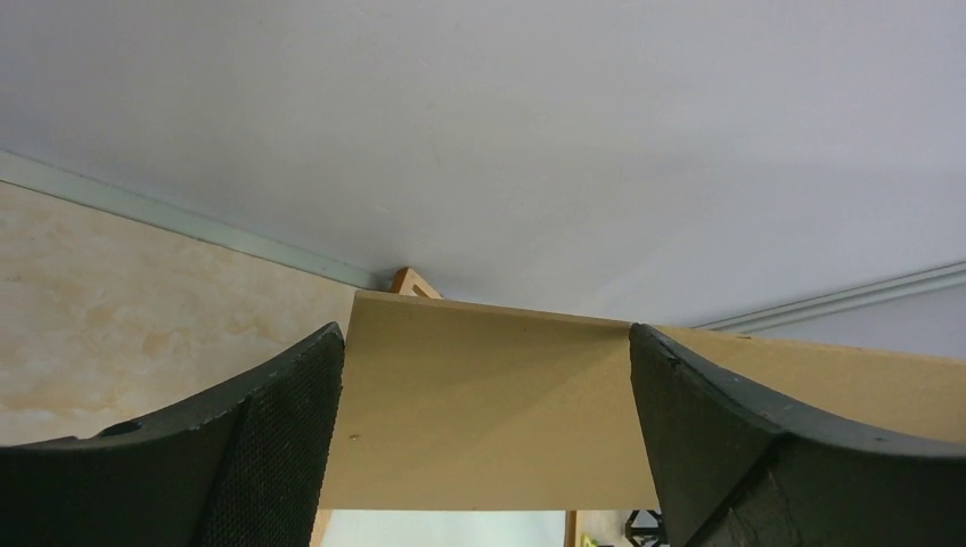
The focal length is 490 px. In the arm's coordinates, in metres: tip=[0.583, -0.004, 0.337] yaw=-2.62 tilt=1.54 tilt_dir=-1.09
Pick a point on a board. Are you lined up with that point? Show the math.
Board: at (479, 399)
Going straight down, the gripper lands at: (437, 358)
Error right in the picture ≈ 0.028 m
Error up in the picture ≈ -0.003 m
Picture right, in the arm's axes = (cos(yaw), sin(yaw)) = (cos(-2.62), sin(-2.62)) = (-0.867, -0.498)
Picture up, in the arm's axes = (-sin(yaw), cos(yaw)) = (0.498, -0.867)
Move = error right × picture right + error up × picture up = 0.028 × (-0.867, -0.498) + (-0.003) × (0.498, -0.867) = (-0.026, -0.011) m
New position = tip + move = (0.583, -0.004) + (-0.026, -0.011) = (0.557, -0.015) m
Distance to move = √((-0.026)² + (-0.011)²) = 0.028 m
Lined up (within 0.02 m)? 0.028 ≥ 0.02, so no
